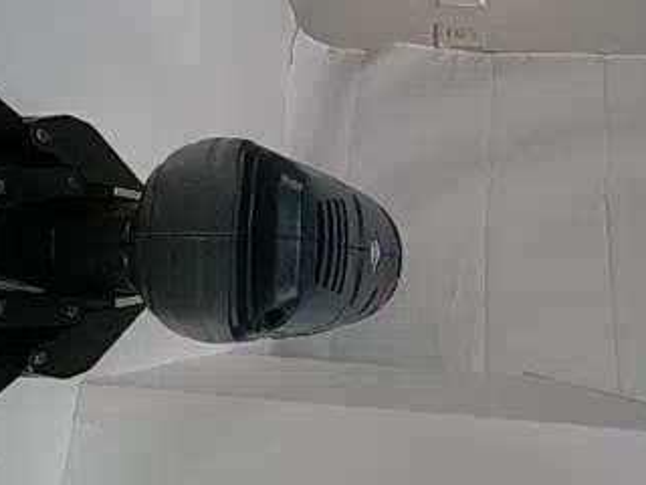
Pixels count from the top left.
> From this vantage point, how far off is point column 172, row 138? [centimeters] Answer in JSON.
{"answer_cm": 36.6}
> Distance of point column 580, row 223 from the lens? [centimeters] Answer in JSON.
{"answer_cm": 81.8}
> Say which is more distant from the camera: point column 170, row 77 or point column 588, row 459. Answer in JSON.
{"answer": "point column 170, row 77"}
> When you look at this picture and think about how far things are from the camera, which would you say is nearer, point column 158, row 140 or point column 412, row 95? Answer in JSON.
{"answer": "point column 158, row 140"}
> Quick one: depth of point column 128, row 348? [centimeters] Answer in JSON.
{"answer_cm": 30.7}
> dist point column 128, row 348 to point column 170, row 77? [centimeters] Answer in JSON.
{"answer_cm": 21.7}
